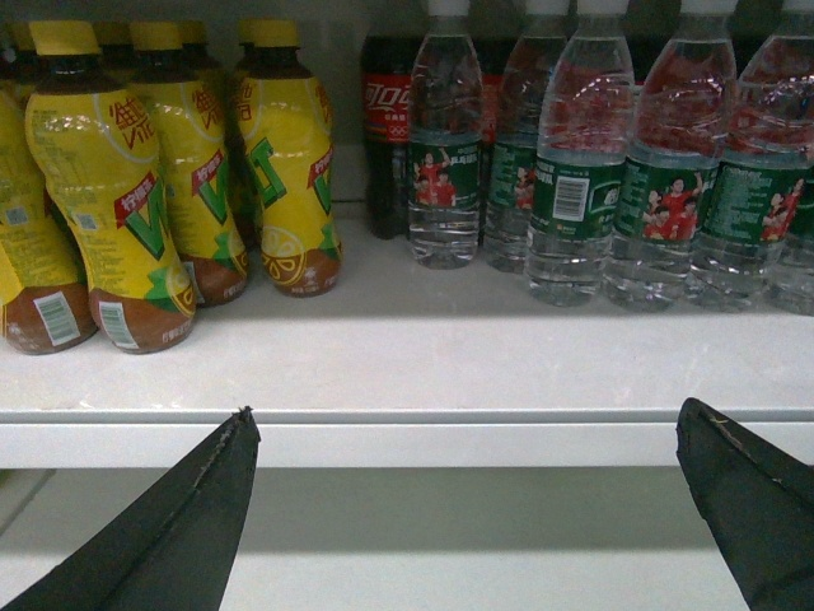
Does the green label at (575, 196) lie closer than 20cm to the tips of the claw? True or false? False
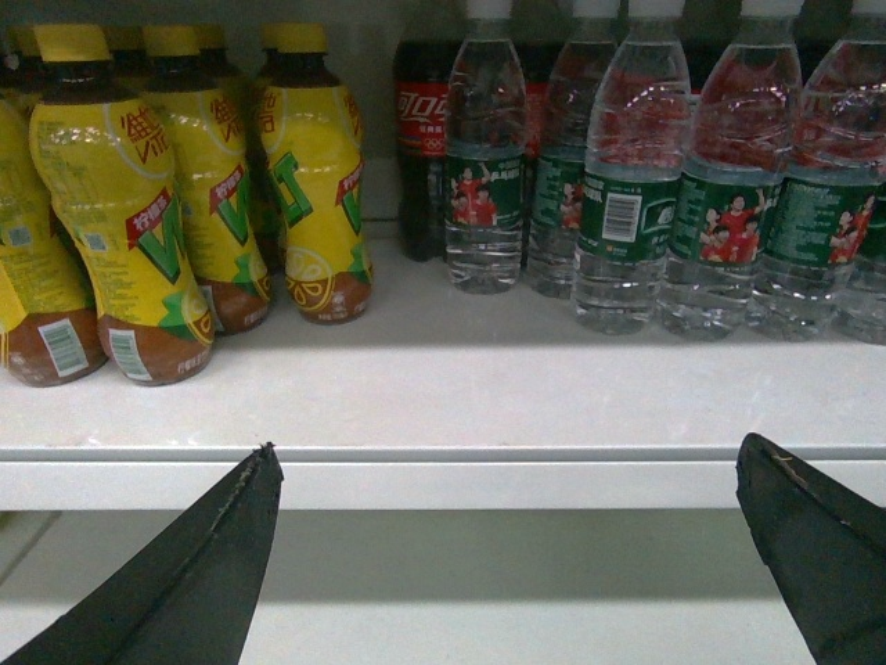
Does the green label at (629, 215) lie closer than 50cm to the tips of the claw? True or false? True
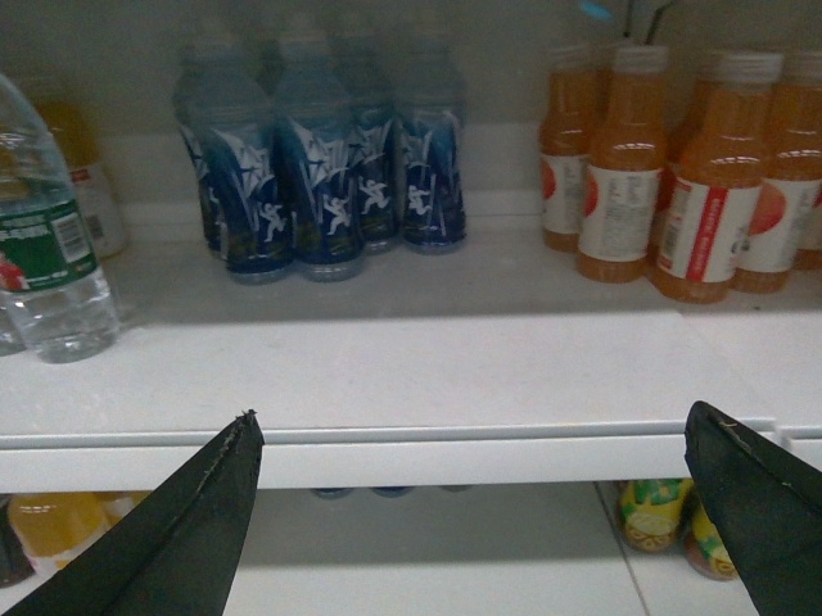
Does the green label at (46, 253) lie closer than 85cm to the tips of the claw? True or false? True
